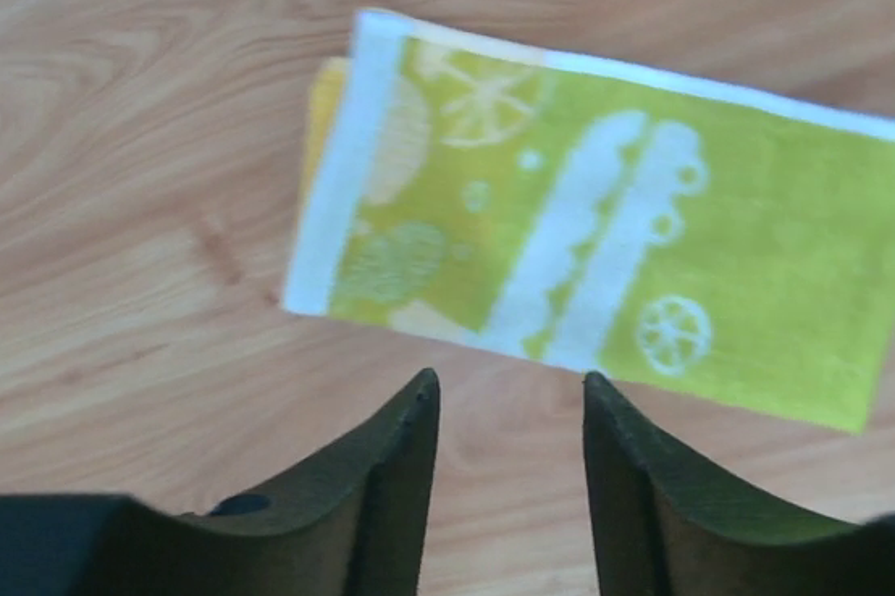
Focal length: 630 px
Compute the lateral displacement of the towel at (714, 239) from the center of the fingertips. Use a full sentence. Centering the tool tip on the towel at (714, 239) calls for a sideways translation of 8.0 centimeters right.
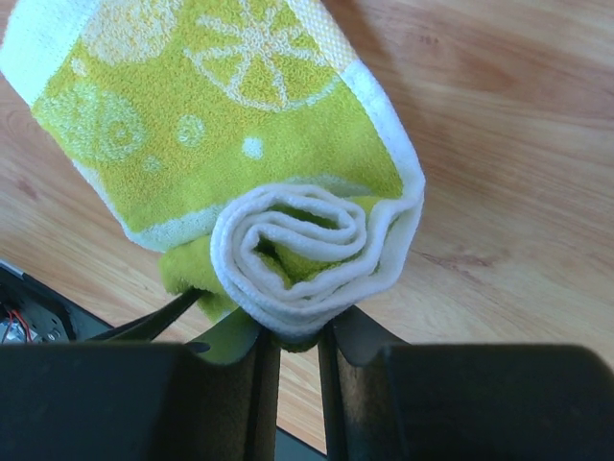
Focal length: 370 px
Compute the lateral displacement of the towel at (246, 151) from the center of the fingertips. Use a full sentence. Centering the tool tip on the towel at (246, 151) calls for a sideways translation of 1.8 centimeters left.
